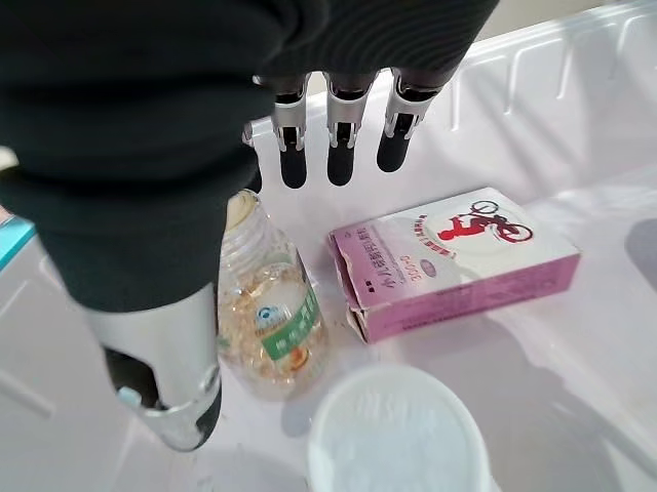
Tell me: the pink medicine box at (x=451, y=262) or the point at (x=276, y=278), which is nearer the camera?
point at (x=276, y=278)
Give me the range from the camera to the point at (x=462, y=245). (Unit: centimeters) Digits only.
17.2
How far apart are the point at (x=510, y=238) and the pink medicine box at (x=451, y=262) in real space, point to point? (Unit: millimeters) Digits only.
36
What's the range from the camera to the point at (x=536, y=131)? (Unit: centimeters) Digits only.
19.1
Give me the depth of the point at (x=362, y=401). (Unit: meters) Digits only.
0.079
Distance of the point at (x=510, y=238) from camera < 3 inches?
No.
